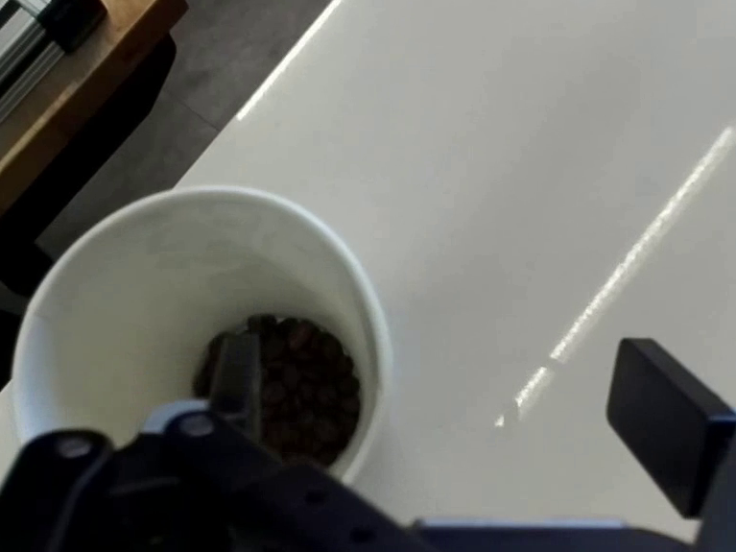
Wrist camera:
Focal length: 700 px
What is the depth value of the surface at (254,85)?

113.3 centimetres

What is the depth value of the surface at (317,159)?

28.8 centimetres

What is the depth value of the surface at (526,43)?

29.6 centimetres

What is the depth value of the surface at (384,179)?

28.5 centimetres

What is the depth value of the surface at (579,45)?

29.5 centimetres

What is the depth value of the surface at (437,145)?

28.8 centimetres

